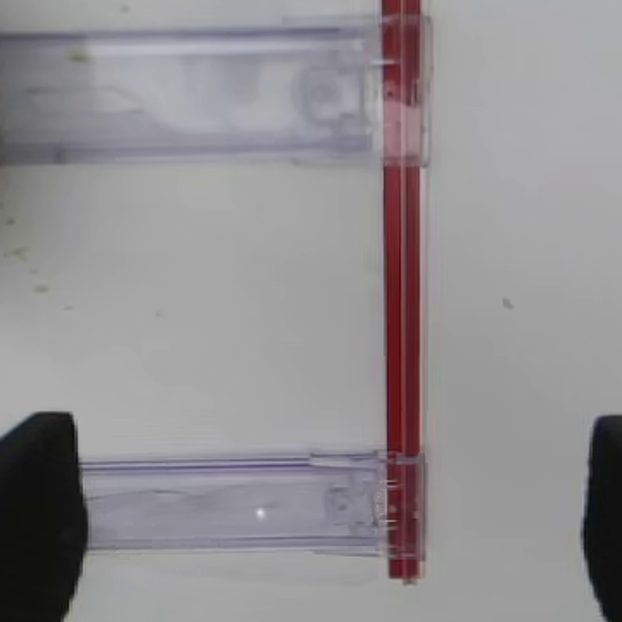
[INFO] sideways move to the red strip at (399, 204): right: 19 millimeters
